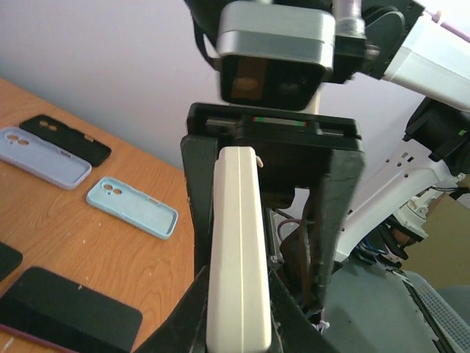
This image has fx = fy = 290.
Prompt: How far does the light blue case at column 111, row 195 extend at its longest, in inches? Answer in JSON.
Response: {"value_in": 6.1}

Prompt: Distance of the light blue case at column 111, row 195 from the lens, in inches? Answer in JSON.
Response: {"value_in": 19.7}

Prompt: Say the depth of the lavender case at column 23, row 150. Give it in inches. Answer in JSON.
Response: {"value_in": 18.5}

